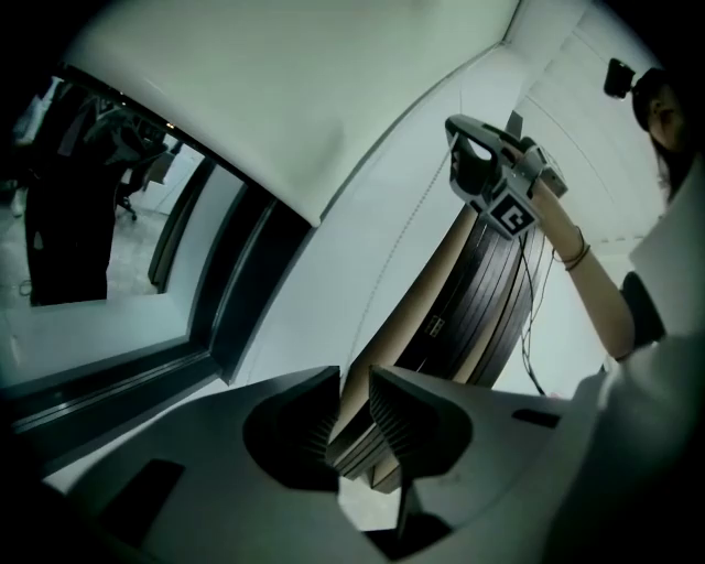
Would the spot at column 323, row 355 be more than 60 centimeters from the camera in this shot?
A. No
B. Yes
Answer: A
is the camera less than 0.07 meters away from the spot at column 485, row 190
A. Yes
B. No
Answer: B
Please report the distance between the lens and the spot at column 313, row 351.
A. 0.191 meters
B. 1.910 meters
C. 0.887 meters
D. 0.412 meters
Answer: D
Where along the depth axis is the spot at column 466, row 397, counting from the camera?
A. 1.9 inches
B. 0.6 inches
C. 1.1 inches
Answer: A
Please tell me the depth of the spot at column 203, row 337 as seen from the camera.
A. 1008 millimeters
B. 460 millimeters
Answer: B
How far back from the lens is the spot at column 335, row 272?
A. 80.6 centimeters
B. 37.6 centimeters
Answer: B
